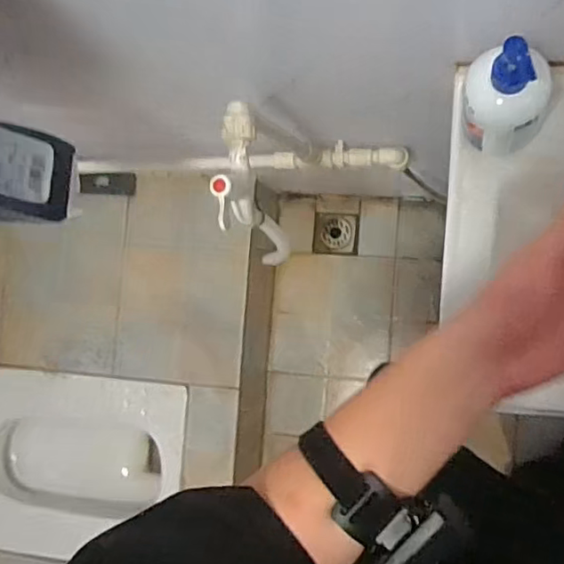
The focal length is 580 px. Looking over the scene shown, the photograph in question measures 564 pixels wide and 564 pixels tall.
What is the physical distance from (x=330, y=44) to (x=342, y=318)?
0.683m

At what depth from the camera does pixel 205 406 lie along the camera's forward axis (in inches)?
50.65

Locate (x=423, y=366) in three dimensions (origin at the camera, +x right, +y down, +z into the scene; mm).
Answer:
(88, 51, 347)

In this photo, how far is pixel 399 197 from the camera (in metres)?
1.375

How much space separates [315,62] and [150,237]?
0.579 metres

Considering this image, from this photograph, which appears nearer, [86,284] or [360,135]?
[360,135]

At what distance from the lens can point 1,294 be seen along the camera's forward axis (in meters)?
1.440

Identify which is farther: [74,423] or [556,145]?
[74,423]

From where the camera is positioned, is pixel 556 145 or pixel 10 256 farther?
pixel 10 256

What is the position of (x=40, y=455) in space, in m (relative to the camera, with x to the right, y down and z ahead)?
(-0.562, 0.409, 1.462)

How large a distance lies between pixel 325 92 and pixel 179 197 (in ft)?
1.427

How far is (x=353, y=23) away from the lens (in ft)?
3.199

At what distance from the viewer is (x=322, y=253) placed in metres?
1.438

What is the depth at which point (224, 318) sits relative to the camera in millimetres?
1274

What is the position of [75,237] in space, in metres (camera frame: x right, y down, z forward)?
(-0.469, -0.106, 1.390)

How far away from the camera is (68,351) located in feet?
4.691

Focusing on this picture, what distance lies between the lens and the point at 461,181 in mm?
588

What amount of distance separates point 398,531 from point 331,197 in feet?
3.617

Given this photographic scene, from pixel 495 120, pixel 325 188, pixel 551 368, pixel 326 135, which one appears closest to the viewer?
pixel 551 368

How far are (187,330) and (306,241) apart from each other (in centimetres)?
36.0

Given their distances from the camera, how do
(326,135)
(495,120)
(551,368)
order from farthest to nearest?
(326,135) → (495,120) → (551,368)

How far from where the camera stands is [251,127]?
25.38 inches

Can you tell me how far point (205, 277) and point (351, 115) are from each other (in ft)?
1.592
